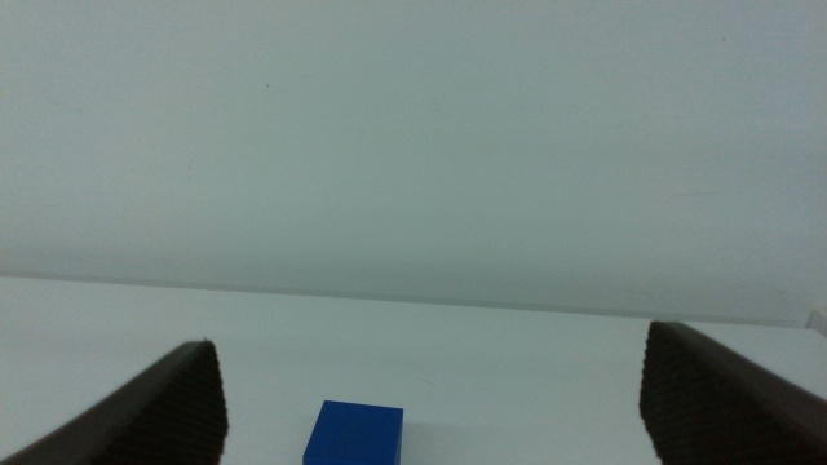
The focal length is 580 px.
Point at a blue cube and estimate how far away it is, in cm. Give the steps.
Position in the image: (354, 433)
Edges: (313, 432), (401, 432)
Span in pixels = 401 - 313 = 88 px
True span ≈ 5.6 cm
Distance = focal length * true span / span in pixels = 580 * 5.6 / 88 = 36.9 cm
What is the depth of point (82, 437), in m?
0.083
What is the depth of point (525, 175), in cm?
60.9
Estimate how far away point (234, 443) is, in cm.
39.8
